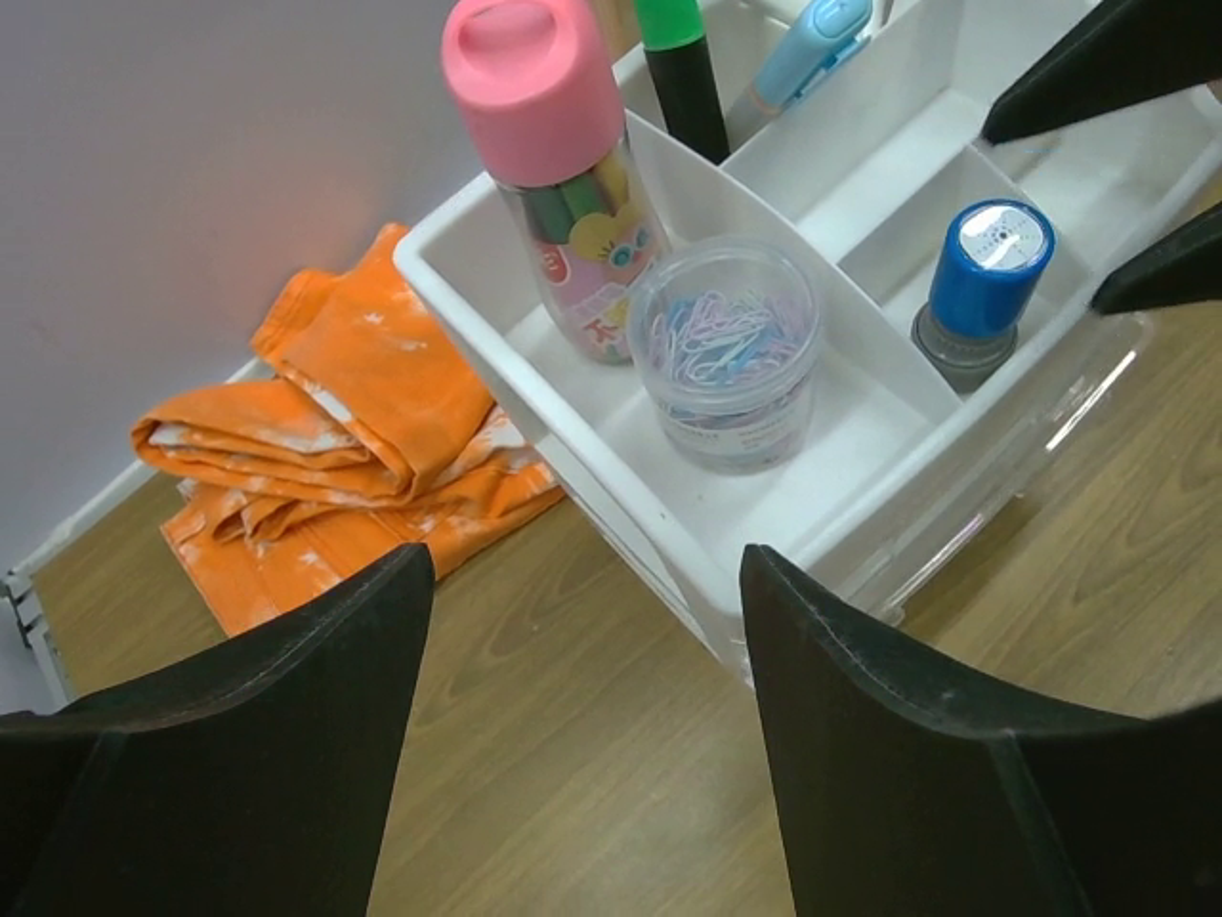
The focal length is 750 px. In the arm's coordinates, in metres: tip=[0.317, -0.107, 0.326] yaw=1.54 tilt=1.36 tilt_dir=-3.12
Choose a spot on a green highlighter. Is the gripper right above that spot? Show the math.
Green highlighter: pixel (669, 62)
Going straight down, the gripper lands at: (738, 747)
Gap right in the picture ≈ 0.019 m (measured parallel to the ground, though from here the point appears left of the landing spot)
Gap up in the picture ≈ 0.184 m
Picture right, in the arm's axes = (cos(yaw), sin(yaw)) = (cos(1.54), sin(1.54)) = (0.031, 1.000)
Picture up, in the arm's axes = (-sin(yaw), cos(yaw)) = (-1.000, 0.031)
Move = gap right × picture right + gap up × picture up = 0.019 × (0.031, 1.000) + 0.184 × (-1.000, 0.031) = (-0.183, 0.025) m
Goal = tip + move = (0.317, -0.107) + (-0.183, 0.025) = (0.134, -0.082) m
Length of the move = √((-0.183)² + 0.025²) = 0.185 m
Lined up (within 0.02 m)? 0.185 ≥ 0.02, so no
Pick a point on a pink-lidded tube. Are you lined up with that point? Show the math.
Pink-lidded tube: pixel (524, 62)
Going straight down, the gripper lands at: (738, 747)
Gap right in the picture ≈ -0.010 m
Gap up in the picture ≈ 0.120 m
Picture right, in the arm's axes = (cos(yaw), sin(yaw)) = (cos(1.54), sin(1.54)) = (0.031, 1.000)
Picture up, in the arm's axes = (-sin(yaw), cos(yaw)) = (-1.000, 0.031)
Move = gap right × picture right + gap up × picture up = -0.010 × (0.031, 1.000) + 0.120 × (-1.000, 0.031) = (-0.120, -0.006) m
Goal = tip + move = (0.317, -0.107) + (-0.120, -0.006) = (0.197, -0.113) m
Length of the move = √((-0.120)² + (-0.006)²) = 0.120 m
Lined up (within 0.02 m)? 0.120 ≥ 0.02, so no
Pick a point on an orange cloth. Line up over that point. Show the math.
Orange cloth: pixel (375, 447)
Going straight down, the gripper lands at: (738, 747)
Gap right in the picture ≈ -0.198 m
Gap up in the picture ≈ 0.167 m
Picture right, in the arm's axes = (cos(yaw), sin(yaw)) = (cos(1.54), sin(1.54)) = (0.031, 1.000)
Picture up, in the arm's axes = (-sin(yaw), cos(yaw)) = (-1.000, 0.031)
Move = gap right × picture right + gap up × picture up = -0.198 × (0.031, 1.000) + 0.167 × (-1.000, 0.031) = (-0.173, -0.193) m
Goal = tip + move = (0.317, -0.107) + (-0.173, -0.193) = (0.144, -0.300) m
Length of the move = √((-0.173)² + (-0.193)²) = 0.259 m
Lined up before the move (within 0.02 m)? 0.259 ≥ 0.02, so no
